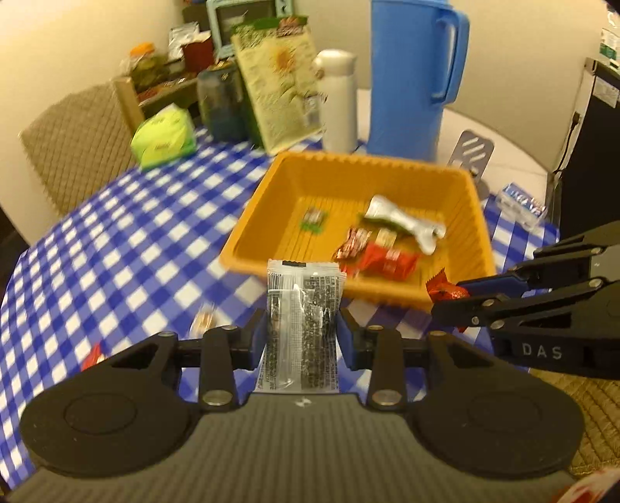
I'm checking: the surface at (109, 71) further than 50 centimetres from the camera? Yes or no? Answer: yes
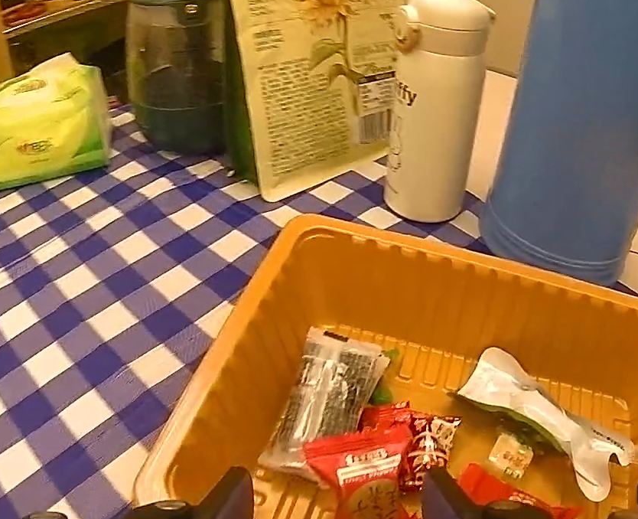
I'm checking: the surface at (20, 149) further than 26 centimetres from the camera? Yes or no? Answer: yes
